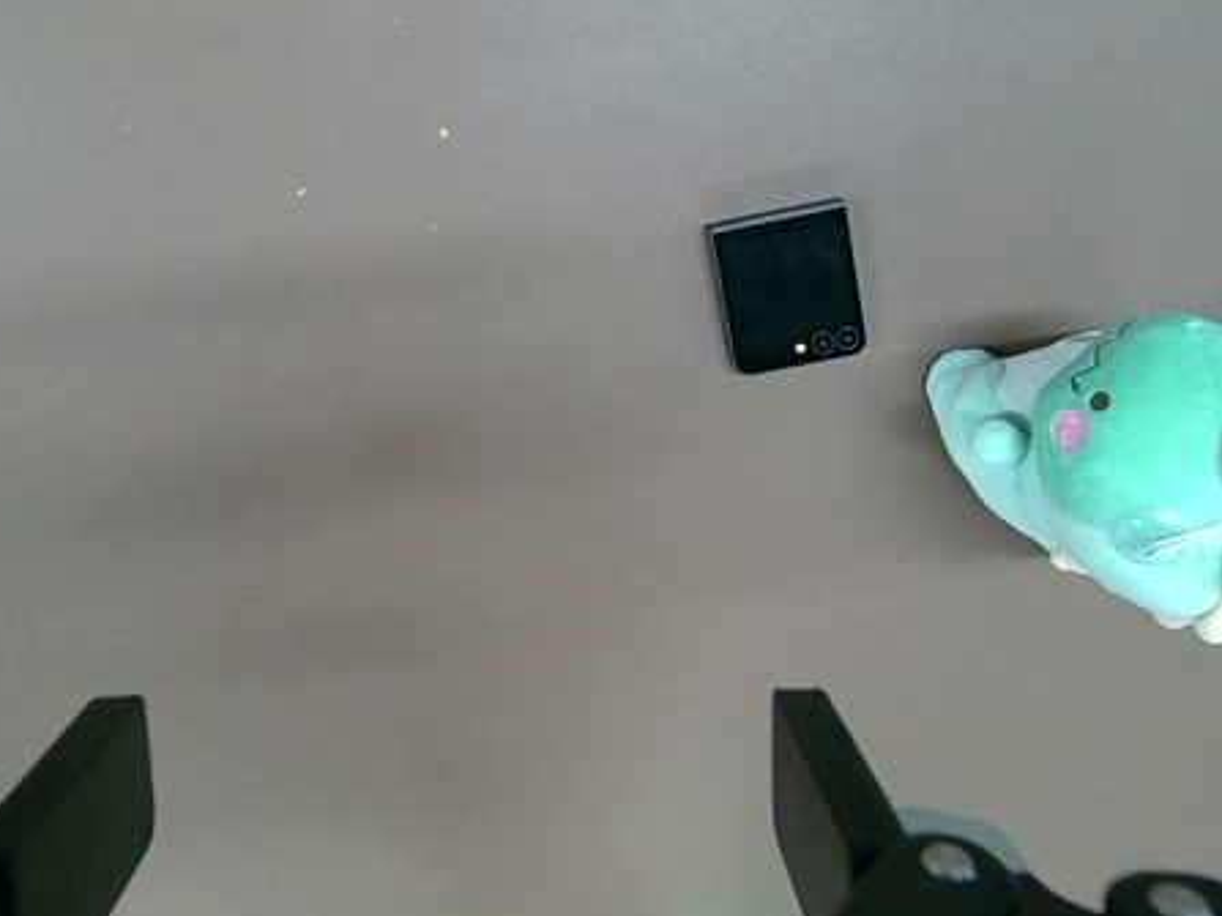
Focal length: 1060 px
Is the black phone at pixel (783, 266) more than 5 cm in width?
yes
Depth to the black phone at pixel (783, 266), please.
Looks like 553 mm.
